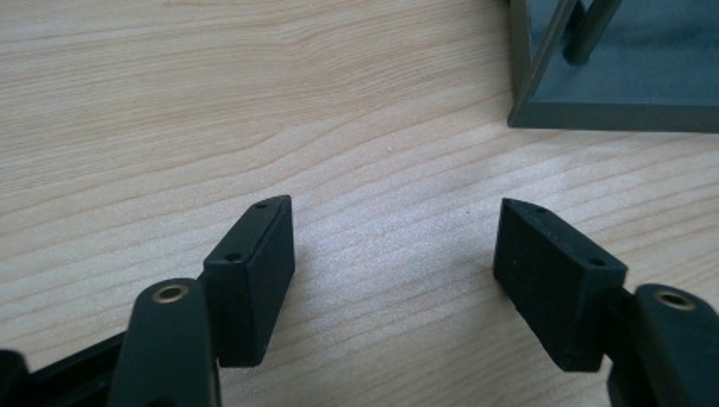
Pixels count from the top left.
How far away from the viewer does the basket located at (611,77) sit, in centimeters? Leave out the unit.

12.6

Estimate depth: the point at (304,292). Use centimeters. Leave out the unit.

10.5

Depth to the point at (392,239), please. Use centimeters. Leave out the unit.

11.3

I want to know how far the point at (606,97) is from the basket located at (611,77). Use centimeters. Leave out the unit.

0.8

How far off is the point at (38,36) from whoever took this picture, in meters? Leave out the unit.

0.158

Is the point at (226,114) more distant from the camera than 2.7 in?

Yep.

